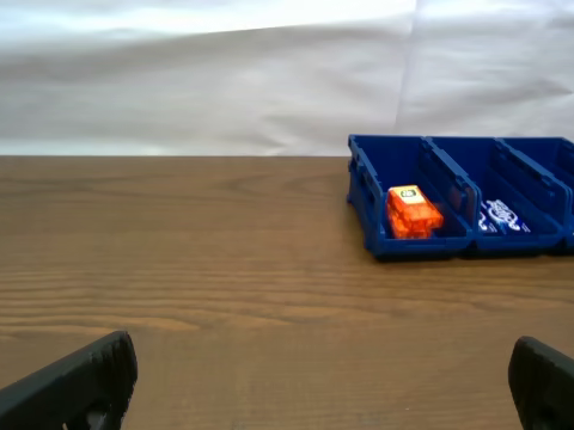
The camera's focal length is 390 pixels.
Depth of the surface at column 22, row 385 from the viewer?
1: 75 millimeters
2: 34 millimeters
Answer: 1
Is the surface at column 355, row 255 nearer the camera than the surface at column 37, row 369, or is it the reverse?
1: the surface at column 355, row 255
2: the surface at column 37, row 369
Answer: 2
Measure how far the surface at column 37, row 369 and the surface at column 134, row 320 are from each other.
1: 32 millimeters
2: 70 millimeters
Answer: 2
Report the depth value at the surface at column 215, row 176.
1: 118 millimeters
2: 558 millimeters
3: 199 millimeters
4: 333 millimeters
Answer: 2
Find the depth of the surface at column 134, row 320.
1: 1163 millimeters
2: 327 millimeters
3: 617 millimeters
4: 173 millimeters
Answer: 2
